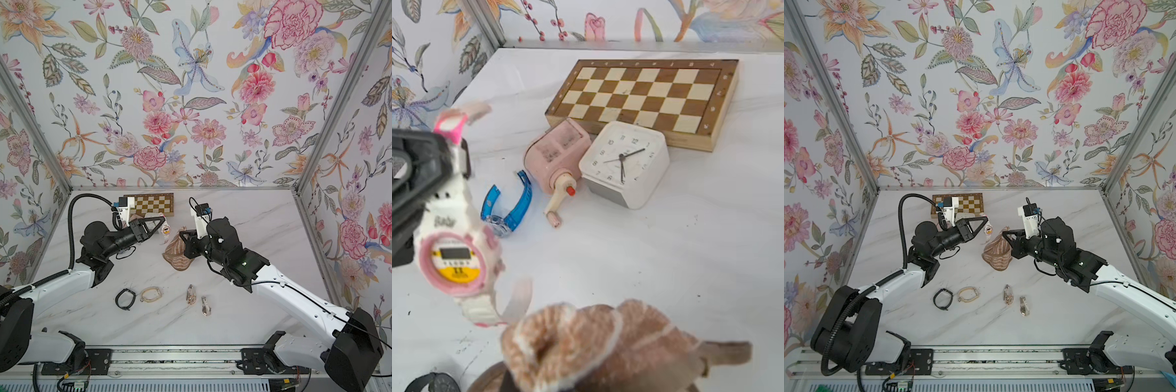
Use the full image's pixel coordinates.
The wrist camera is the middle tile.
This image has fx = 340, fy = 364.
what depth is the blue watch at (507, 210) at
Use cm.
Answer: 47.8 centimetres
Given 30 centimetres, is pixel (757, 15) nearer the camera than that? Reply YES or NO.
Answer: NO
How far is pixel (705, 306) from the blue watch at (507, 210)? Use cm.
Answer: 27.3 centimetres
